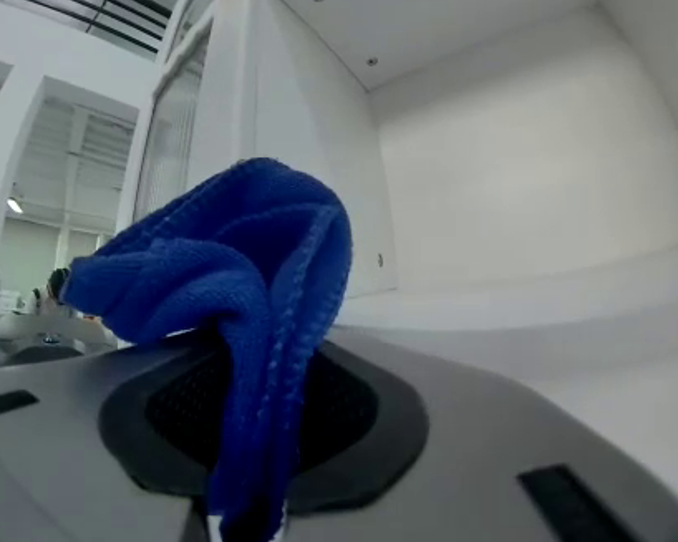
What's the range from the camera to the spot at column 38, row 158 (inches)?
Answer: roughly 48.0 inches
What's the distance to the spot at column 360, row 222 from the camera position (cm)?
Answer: roughly 25.2 centimeters
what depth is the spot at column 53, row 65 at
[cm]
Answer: roughly 49.2 centimeters
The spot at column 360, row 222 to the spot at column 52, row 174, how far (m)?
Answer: roughly 3.688 meters
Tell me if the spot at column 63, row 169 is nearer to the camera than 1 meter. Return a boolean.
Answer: false
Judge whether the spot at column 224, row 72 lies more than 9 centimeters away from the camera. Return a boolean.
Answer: true
